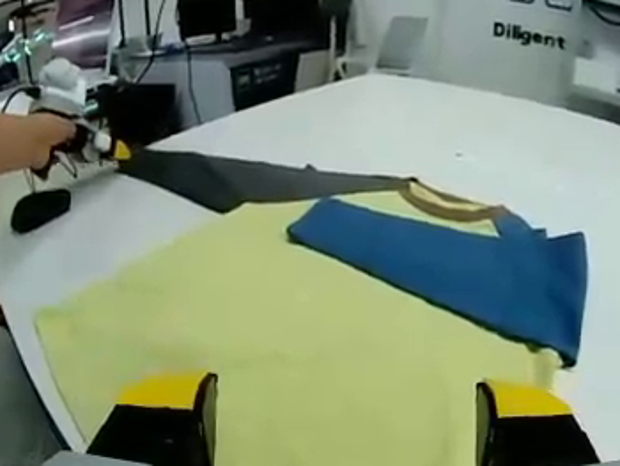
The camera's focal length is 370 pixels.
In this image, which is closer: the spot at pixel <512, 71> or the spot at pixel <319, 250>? The spot at pixel <319, 250>.
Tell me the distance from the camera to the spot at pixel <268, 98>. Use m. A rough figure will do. 2.4 m.
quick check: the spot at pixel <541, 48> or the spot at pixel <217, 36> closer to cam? The spot at pixel <541, 48>.
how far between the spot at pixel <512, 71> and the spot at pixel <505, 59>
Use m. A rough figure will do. 0.1 m.
